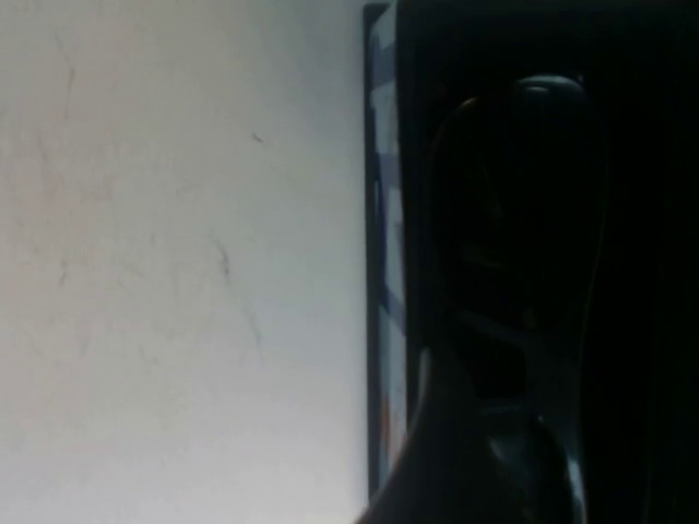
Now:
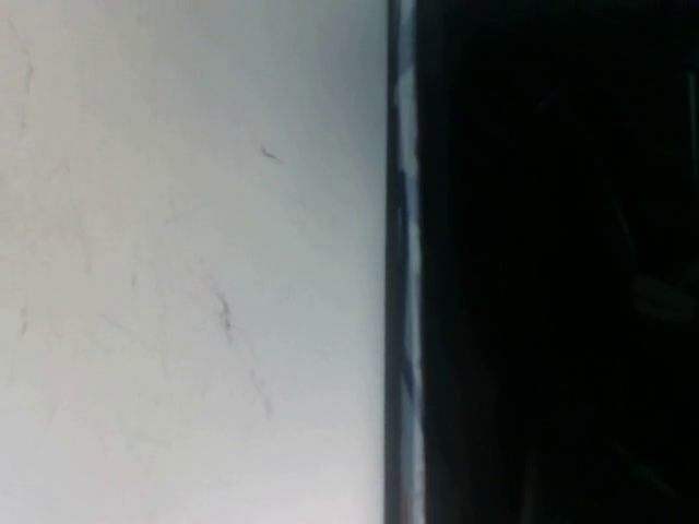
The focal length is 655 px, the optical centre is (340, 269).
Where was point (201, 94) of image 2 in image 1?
[206, 93]
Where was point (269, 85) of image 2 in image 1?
[258, 87]
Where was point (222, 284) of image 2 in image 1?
[222, 240]
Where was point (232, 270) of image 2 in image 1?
[230, 229]
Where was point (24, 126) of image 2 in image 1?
[66, 116]
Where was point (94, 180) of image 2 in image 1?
[122, 159]
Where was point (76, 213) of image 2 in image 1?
[108, 185]
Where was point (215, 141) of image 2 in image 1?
[217, 129]
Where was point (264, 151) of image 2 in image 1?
[255, 137]
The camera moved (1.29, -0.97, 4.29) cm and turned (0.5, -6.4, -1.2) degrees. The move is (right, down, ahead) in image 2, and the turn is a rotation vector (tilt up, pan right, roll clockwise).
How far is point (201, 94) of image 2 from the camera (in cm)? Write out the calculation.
Same point in image 1: (206, 93)
Lens distortion: small
Corrected for the turn = (206, 93) rotated by (-0.5, 6.4, 1.2) degrees = (285, 100)
Disparity in x = 285 - 201 = 84 px
Pixels from centre = 285 - 340 = -55 px
Depth = (focal length × move right - pixels from centre × move ahead) / disparity = (655 × 1.29 - (-55) × 4.29) / 84 = (844.95 - (-235.95)) / 84 = 1080.9 / 84 = 12.9 cm
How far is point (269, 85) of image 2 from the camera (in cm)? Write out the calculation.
Same point in image 1: (258, 87)
Lens distortion: small
Corrected for the turn = (258, 87) rotated by (-0.5, 6.4, 1.2) degrees = (335, 94)
Disparity in x = 335 - 269 = 66 px
Pixels from centre = 335 - 340 = -5 px
Depth = (focal length × move right - pixels from centre × move ahead) / disparity = (655 × 1.29 - (-5) × 4.29) / 66 = (844.95 - (-21.45)) / 66 = 866.4 / 66 = 13.1 cm
